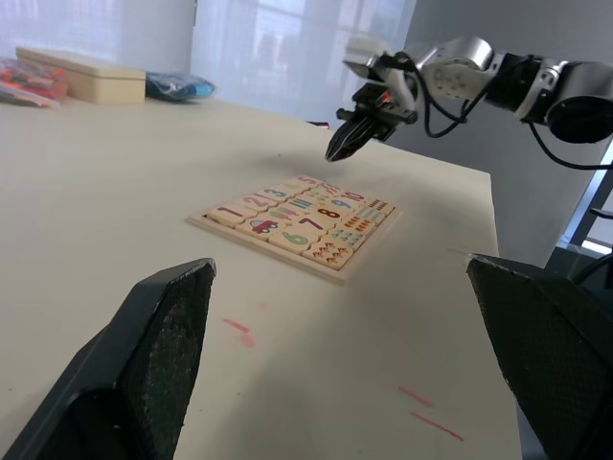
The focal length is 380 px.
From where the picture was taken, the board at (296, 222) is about 31 cm away.
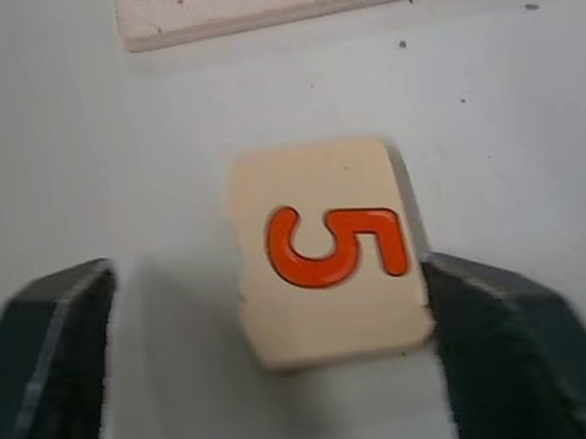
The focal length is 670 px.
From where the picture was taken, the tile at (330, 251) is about 11 cm away.
